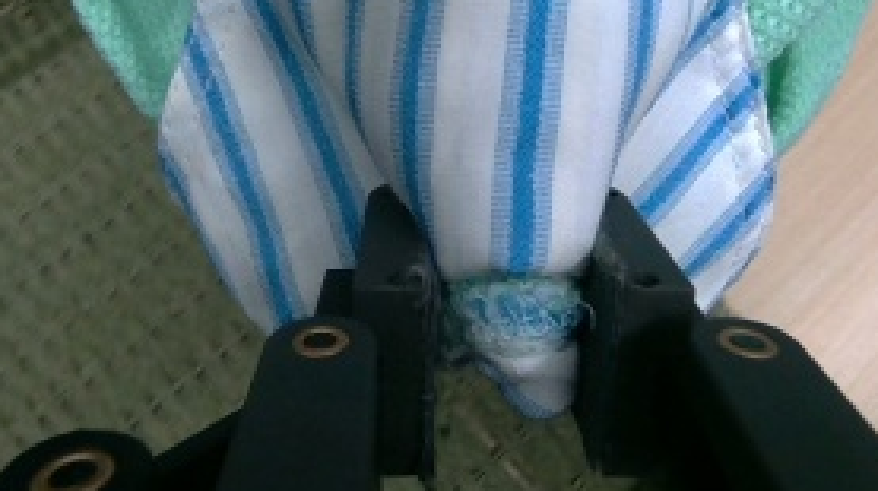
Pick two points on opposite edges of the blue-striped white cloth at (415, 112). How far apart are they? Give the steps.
Actual size ~ 8.6 cm
Edges: (166, 112), (762, 112)
Size in the image = 762 - 166 = 596 px
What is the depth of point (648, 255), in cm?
8.1
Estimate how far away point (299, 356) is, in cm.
6.9
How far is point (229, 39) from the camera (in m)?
0.10
